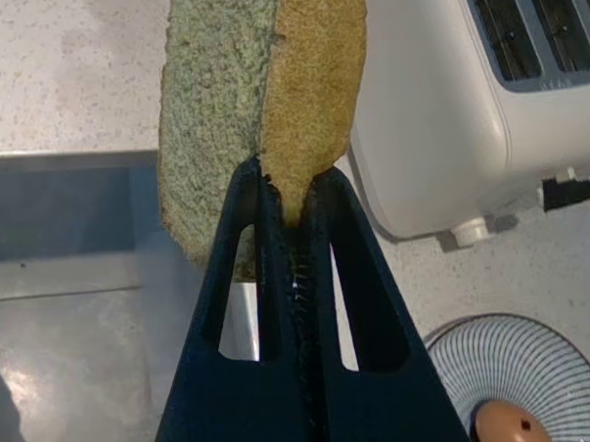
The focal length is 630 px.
Which one is more in the foreground, the striped plate seen at (x=566, y=400) or the white toaster seen at (x=507, y=38)?
white toaster

I'd like to know which is nearer the camera: the brown egg seen at (x=512, y=439) or the spot at (x=553, y=94).
spot at (x=553, y=94)

Less than 30 cm from the camera: is that where the spot at (x=437, y=205) is?
No

Along the viewing direction, how far away is the spot at (x=566, y=433)? [cm] Number only.
50.5

